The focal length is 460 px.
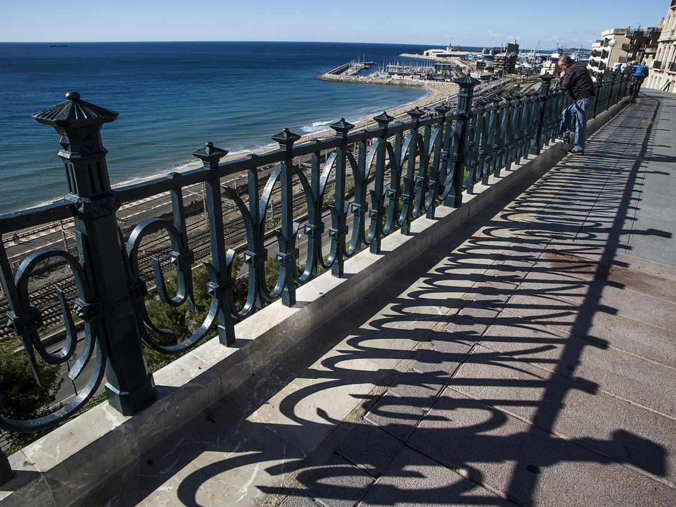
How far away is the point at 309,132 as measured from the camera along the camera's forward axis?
60833mm

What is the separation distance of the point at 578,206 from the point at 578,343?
11.1 feet

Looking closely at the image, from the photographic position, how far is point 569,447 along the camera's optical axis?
2.22 metres

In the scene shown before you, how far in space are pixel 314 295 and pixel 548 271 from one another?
2.29 metres

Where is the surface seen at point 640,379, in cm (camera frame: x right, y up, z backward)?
(184, -77, -272)

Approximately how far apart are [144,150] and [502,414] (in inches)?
2181

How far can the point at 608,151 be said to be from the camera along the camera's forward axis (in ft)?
29.8

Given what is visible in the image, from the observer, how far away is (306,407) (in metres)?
2.48

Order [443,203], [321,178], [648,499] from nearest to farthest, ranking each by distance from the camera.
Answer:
[648,499], [321,178], [443,203]

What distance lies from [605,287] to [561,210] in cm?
214

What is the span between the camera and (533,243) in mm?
4661

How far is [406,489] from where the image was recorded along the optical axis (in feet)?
6.62

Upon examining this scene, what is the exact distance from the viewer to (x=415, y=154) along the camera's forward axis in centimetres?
385

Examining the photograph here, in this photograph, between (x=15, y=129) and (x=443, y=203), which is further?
(x=15, y=129)

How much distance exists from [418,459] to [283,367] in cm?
100

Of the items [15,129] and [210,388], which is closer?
[210,388]

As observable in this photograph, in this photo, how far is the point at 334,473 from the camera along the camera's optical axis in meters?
2.10

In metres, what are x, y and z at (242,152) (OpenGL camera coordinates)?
(-10.29, 10.96, -49.66)

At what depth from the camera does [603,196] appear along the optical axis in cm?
622

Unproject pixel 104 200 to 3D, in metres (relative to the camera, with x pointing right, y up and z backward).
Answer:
(-0.89, 0.20, -1.78)

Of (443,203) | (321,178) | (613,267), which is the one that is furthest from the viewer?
(443,203)

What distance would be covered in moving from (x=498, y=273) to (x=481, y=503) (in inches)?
94.5

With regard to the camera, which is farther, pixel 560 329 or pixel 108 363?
pixel 560 329
